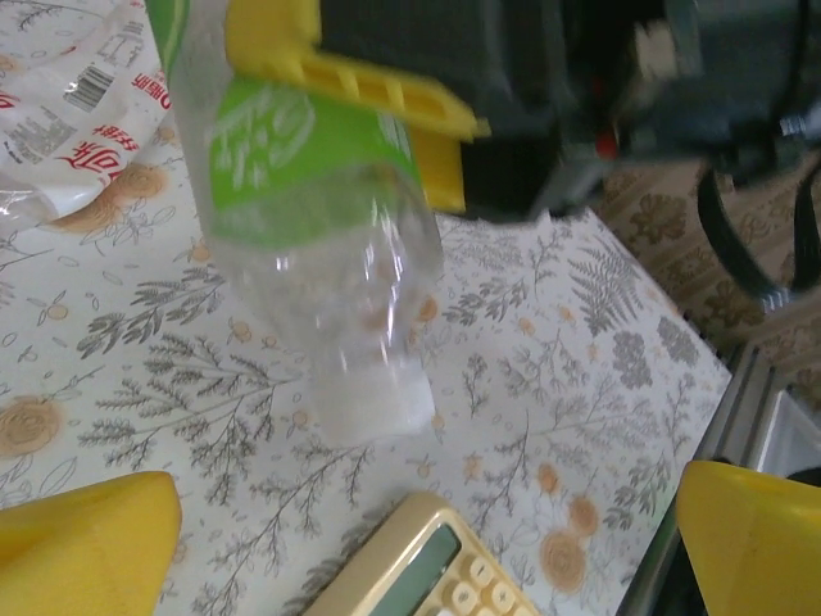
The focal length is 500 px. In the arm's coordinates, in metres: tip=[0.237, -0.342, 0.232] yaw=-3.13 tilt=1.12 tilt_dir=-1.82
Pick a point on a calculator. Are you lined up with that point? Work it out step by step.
Calculator: pixel (423, 565)
Where the gripper would land if lowered straight down: (228, 594)
Offset right in the picture ≈ 0.100 m
Offset up in the picture ≈ 0.016 m
Picture right, in the arm's axes = (cos(yaw), sin(yaw)) = (cos(-3.13), sin(-3.13)) = (-1.000, -0.012)
Picture up, in the arm's axes = (-sin(yaw), cos(yaw)) = (0.012, -1.000)
Move = offset right × picture right + offset up × picture up = 0.100 × (-1.000, -0.012) + 0.016 × (0.012, -1.000) = (-0.100, -0.017) m
Goal = tip + move = (0.237, -0.342) + (-0.100, -0.017) = (0.137, -0.359) m
Distance to move = √((-0.100)² + (-0.017)²) = 0.101 m
Lined up (within 0.02 m)? 0.101 ≥ 0.02, so no
